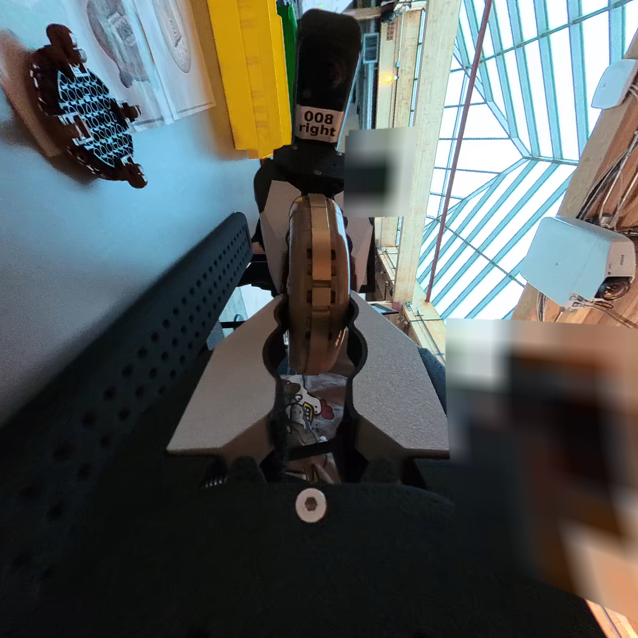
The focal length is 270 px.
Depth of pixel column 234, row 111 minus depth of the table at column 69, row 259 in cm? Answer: 33.4
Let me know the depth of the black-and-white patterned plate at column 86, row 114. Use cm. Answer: 19.1
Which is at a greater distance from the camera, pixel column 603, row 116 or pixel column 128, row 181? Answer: pixel column 603, row 116
